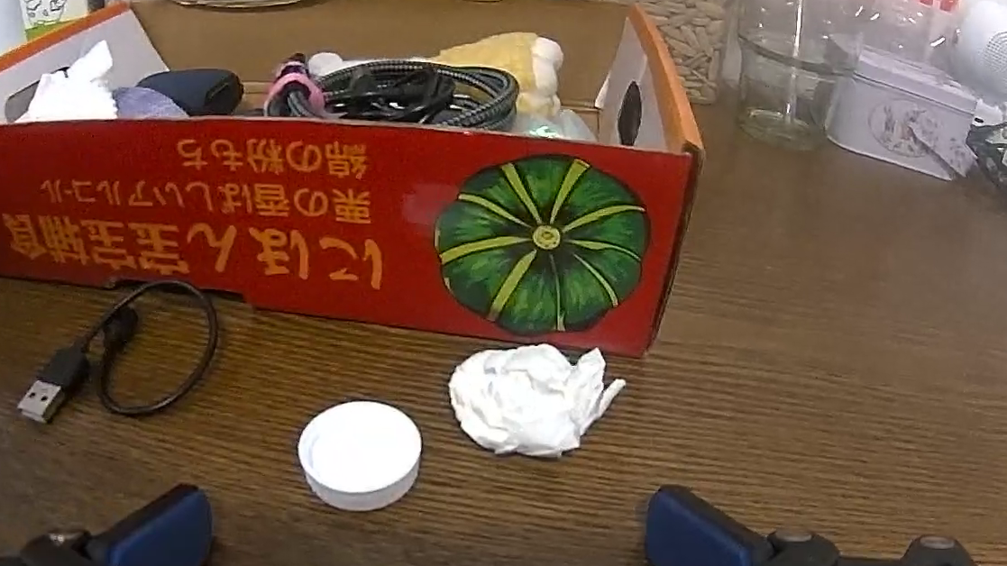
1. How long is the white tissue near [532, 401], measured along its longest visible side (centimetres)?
4 centimetres
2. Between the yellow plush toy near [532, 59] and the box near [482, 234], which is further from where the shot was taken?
The yellow plush toy
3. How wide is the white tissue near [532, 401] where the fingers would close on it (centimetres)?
3 centimetres
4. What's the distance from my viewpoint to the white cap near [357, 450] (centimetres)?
16 centimetres
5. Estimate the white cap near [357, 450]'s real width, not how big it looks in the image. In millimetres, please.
30 millimetres
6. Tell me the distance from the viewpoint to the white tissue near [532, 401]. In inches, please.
7 inches
